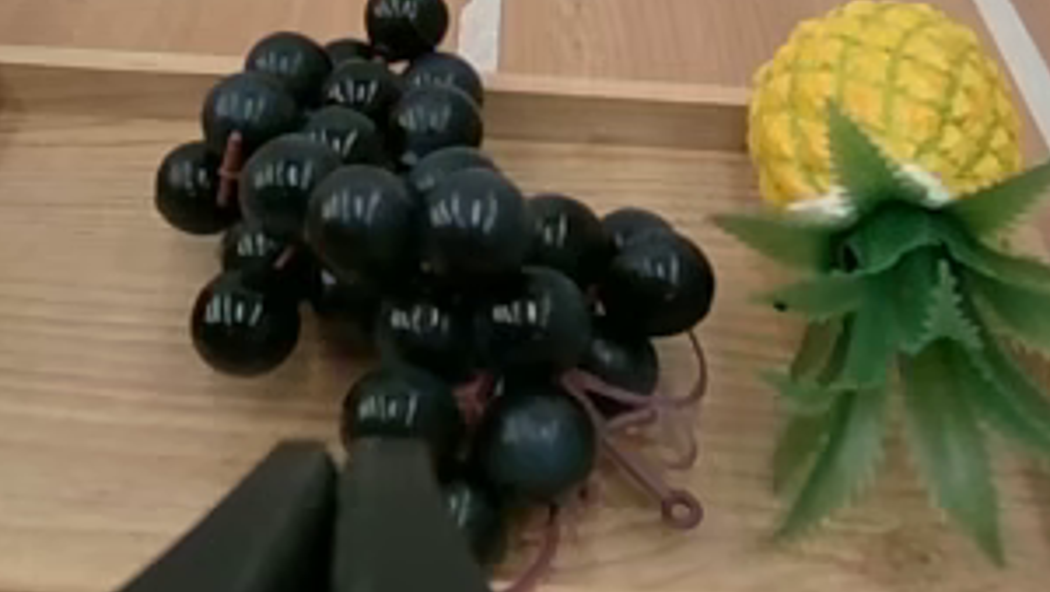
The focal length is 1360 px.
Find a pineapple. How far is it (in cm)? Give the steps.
Position in the image: (887, 131)
Edge pixels: (891, 1), (999, 559)
Size in pixels = √((999 - 891)² + (559 - 1)²) = 568 px
Actual size ≈ 11.6 cm
Depth = focal length · actual size / size in pixels = 1360 · 11.6 / 568 = 27.8 cm
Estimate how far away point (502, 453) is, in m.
0.233
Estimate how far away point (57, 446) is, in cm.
26.3
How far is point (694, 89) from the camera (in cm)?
34.3
